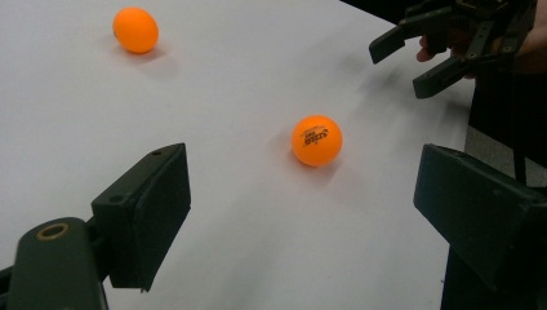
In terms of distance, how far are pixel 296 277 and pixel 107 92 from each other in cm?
21.2

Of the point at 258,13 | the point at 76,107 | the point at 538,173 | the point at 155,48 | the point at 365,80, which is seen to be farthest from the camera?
the point at 538,173

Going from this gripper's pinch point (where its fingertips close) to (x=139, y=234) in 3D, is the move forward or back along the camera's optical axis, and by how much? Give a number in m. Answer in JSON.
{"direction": "back", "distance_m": 0.047}

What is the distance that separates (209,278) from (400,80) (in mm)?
319

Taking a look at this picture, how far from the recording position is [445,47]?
0.992ft

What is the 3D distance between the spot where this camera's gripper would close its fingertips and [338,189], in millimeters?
118

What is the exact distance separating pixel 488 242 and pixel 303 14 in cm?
41.9

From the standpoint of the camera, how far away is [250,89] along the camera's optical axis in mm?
279

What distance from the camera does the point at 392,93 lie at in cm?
32.8

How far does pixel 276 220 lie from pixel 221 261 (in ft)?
0.15

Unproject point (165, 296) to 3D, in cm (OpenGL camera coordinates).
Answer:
(-5.7, -7.7, -14.9)

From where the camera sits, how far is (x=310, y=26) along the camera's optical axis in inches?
15.74

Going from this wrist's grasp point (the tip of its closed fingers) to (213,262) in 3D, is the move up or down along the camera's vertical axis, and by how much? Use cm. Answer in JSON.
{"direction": "down", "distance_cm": 5.8}

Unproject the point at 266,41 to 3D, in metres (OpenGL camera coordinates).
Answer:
(-0.007, 0.140, -0.347)

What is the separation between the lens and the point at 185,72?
275mm

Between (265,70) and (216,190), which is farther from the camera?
(265,70)

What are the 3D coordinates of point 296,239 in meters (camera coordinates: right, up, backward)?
(0.016, -0.057, -0.186)

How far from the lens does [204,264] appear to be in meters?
0.16

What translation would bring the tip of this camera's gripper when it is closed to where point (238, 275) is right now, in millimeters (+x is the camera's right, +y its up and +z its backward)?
(-31, -65, -51)

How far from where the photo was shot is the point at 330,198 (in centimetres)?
21.3

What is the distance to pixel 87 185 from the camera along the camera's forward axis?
0.593ft

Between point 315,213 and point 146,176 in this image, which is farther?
point 315,213

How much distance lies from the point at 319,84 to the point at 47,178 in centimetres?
25.4

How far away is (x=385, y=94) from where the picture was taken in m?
0.32

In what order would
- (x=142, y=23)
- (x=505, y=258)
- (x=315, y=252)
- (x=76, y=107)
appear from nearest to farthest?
(x=505, y=258) < (x=315, y=252) < (x=76, y=107) < (x=142, y=23)

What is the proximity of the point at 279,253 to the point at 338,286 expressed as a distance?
0.04 m

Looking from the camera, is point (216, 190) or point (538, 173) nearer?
point (216, 190)
